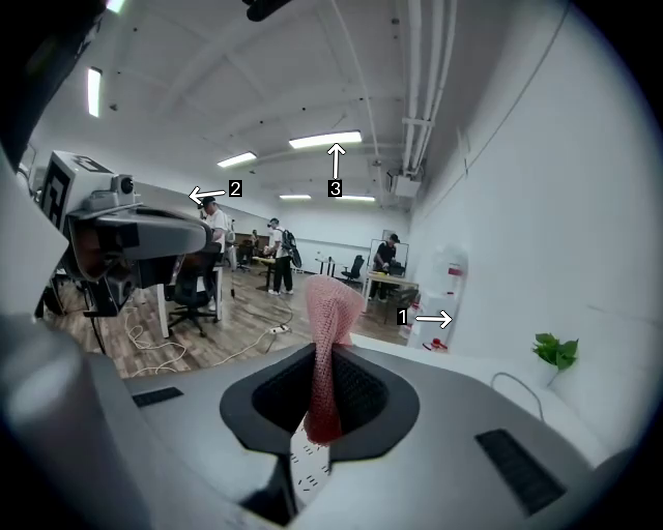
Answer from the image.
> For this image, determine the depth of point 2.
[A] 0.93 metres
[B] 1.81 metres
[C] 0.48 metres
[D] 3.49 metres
D
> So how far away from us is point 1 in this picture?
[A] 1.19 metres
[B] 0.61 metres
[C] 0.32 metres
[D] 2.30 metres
A
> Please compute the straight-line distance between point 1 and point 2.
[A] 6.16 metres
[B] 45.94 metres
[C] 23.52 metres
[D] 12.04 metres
A
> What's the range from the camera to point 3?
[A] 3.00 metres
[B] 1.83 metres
A
